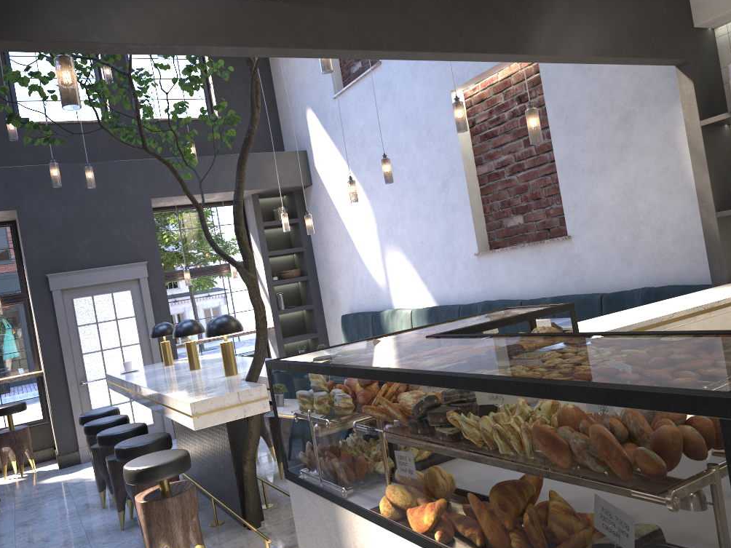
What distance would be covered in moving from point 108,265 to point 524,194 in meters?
4.98

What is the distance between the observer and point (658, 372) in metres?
1.10

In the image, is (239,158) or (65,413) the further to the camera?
(65,413)

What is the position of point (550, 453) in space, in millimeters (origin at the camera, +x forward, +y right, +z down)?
(1172, 336, 326)

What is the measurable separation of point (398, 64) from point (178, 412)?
468 centimetres

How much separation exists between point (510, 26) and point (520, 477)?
2542mm

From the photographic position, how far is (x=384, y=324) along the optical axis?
301 inches

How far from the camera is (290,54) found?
8.72 ft

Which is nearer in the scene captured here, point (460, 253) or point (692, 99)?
point (692, 99)

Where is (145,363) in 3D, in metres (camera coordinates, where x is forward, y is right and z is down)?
(7.88, -2.69, 1.10)

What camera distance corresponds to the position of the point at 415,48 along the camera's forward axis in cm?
289

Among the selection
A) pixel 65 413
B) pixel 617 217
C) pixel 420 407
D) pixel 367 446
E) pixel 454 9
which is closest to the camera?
pixel 420 407

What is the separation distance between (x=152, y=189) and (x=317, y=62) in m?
2.71

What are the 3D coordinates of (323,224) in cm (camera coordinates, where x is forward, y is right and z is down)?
(907, -59, -69)

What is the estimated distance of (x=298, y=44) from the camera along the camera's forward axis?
8.57 feet

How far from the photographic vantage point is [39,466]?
7.66m

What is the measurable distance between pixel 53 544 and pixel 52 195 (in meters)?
4.28

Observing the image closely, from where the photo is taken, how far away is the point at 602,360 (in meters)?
1.30

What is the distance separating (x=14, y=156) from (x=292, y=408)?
7396 mm

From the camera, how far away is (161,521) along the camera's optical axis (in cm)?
353

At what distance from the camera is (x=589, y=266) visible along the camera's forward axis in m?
5.10

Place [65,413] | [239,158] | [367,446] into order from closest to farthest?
[367,446]
[239,158]
[65,413]

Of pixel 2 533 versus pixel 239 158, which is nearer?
pixel 239 158
